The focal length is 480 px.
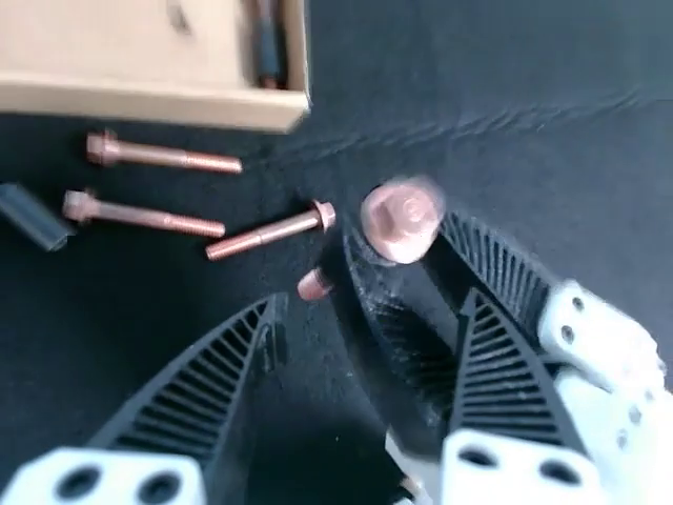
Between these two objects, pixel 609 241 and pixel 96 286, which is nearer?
pixel 96 286

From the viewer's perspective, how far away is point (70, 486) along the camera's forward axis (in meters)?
0.071

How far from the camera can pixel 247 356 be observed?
0.350 ft

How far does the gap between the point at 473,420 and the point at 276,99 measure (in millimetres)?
190

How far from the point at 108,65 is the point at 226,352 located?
0.647ft

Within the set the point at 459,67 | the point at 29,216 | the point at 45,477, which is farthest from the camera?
the point at 459,67

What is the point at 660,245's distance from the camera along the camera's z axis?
1.156 feet

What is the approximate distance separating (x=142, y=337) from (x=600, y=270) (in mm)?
300

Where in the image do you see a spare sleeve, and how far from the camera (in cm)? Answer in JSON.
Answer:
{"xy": [31, 215], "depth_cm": 22.6}

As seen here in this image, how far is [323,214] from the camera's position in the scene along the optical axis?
27.1 centimetres

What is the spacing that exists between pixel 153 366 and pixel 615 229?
1.046 ft

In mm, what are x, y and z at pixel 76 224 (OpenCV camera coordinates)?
(-124, -10, 240)

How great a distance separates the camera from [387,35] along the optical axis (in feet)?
0.982

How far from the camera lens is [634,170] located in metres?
0.353

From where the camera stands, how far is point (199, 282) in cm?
25.5

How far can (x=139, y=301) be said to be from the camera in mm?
246

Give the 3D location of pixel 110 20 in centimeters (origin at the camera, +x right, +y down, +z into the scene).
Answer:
(-10.9, -11.4, 24.3)
